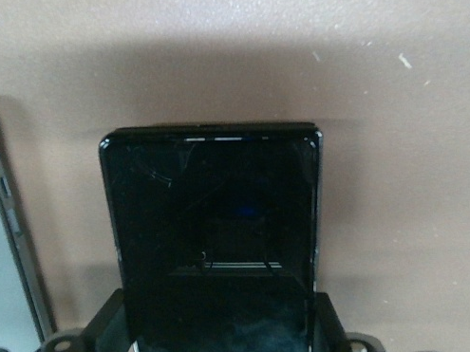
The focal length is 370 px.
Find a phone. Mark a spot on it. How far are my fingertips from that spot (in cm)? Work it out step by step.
Where the fingertips would meet: at (225, 305), depth ≈ 16.4 cm
Phone: at (214, 203), depth ≈ 12.3 cm
Forward = object depth - fingertip depth = 12.3 - 16.4 = -4.1 cm
Right of the fingertips ≈ -0.1 cm
Down from the fingertips ≈ -4.9 cm
Straight-line distance = √(forward² + right² + down²) = √((-4.1)² + (-0.1)² + (-4.9)²) = 6.4 cm
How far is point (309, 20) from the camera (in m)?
0.118
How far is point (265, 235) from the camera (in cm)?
12.6
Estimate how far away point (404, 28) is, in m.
0.118
